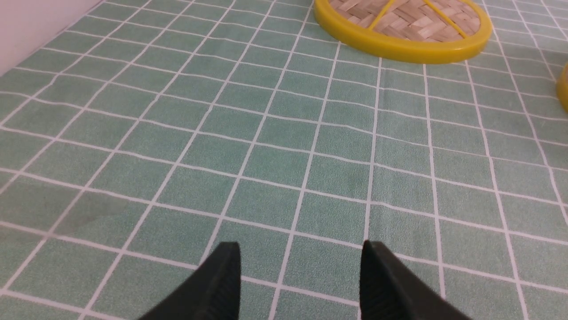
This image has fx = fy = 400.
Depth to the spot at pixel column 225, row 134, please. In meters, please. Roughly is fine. ~0.34 meters
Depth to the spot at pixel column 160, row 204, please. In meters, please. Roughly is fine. ~0.28 meters
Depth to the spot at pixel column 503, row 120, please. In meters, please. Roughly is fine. ~0.40 meters
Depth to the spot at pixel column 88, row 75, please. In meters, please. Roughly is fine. ~0.39 meters
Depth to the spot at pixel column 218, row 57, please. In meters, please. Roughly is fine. ~0.43 meters
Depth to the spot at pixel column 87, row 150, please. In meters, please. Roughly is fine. ~0.31 meters
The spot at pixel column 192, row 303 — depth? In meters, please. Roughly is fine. ~0.08 meters
